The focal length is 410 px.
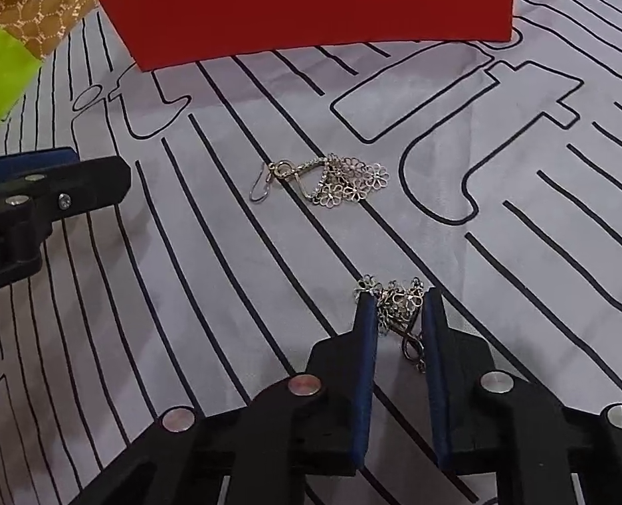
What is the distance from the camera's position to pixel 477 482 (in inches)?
3.93

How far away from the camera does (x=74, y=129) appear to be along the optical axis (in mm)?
236

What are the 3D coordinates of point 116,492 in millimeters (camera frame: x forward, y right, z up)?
(58, -36, -42)

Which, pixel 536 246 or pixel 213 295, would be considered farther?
pixel 213 295

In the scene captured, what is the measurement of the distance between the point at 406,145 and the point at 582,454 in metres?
0.127

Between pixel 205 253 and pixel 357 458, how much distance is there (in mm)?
112

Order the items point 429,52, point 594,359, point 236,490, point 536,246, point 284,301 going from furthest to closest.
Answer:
point 429,52 > point 284,301 > point 536,246 > point 594,359 > point 236,490

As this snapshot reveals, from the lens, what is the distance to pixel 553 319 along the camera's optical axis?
0.111 m

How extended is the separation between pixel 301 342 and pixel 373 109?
0.328ft

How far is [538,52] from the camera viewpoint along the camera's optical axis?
0.507ft

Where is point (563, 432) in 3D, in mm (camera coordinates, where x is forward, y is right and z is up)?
(58, 42, -34)

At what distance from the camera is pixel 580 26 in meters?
0.154

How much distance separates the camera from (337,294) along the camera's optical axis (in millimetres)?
139

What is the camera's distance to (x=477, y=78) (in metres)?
0.157

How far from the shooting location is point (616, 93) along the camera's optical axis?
0.133 metres

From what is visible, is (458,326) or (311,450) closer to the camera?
(311,450)

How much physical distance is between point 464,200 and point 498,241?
20 mm

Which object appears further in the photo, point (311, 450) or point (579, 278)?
point (579, 278)

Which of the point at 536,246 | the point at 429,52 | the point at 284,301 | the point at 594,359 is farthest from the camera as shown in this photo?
the point at 429,52

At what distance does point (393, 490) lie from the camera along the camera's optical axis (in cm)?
10.7

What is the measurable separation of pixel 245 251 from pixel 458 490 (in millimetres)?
111

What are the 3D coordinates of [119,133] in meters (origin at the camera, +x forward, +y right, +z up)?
(0.216, -0.115, 0.065)

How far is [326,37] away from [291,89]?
0.117ft
